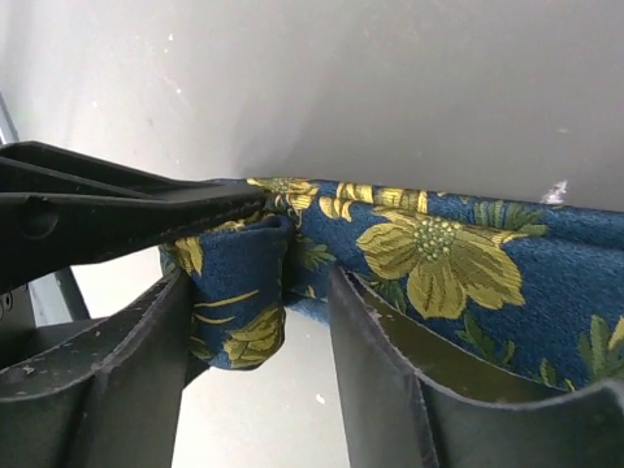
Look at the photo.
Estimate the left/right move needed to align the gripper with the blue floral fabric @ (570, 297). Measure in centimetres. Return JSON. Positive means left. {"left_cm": -5.9}
